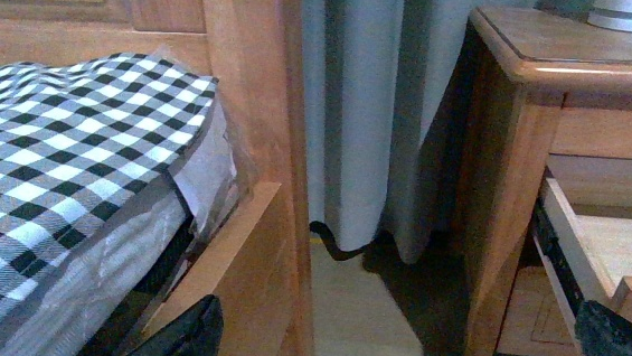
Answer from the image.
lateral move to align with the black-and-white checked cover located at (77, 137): Left 16.5cm.
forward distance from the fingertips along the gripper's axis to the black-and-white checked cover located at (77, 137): 16.1cm.
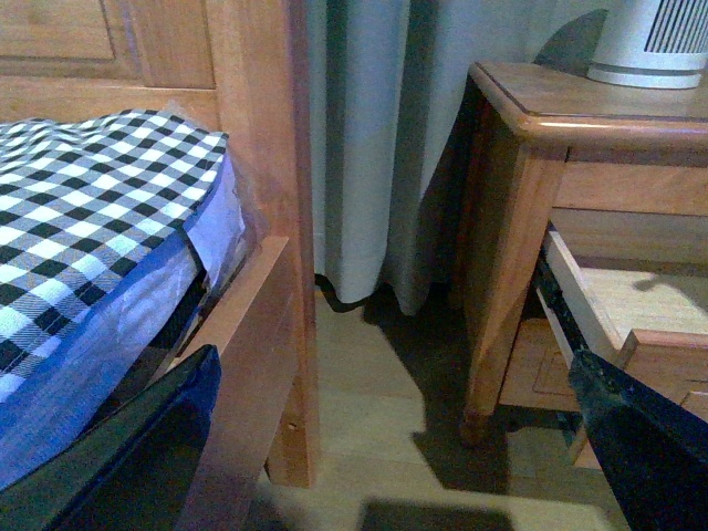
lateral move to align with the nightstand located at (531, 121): Right 14.9cm.
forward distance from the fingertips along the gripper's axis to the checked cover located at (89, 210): 14.3cm.
